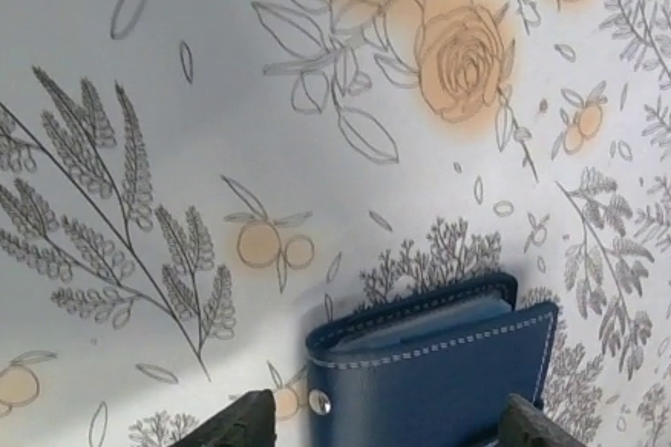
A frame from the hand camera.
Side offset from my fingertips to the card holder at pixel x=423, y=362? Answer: Just about 1.0 cm right.
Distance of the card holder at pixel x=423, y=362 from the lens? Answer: I'd estimate 17.5 cm.
